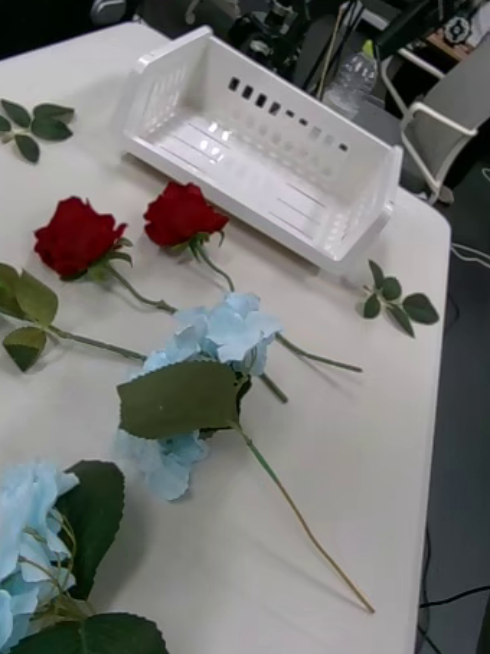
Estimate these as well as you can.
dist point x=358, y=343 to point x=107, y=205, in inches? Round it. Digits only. 14
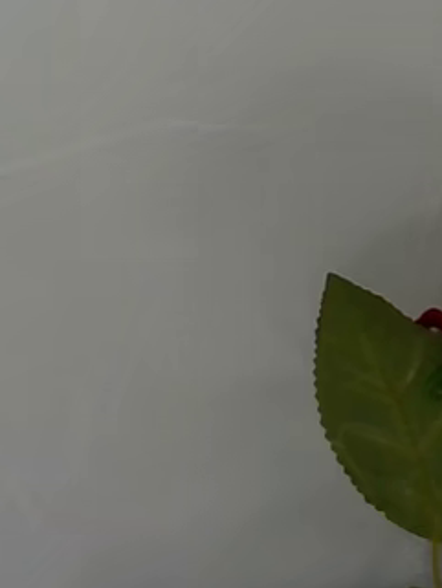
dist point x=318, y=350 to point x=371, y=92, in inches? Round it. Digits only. 3
